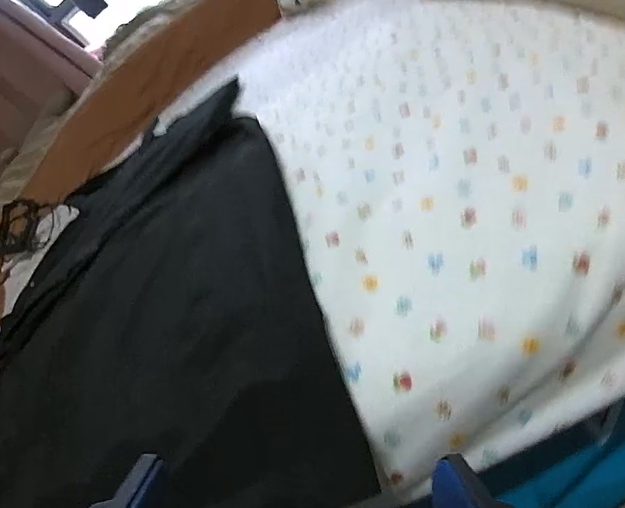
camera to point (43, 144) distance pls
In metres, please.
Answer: about 1.191 metres
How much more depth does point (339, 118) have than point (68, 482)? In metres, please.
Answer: about 0.107 metres
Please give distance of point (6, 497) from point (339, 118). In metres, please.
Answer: about 0.396 metres
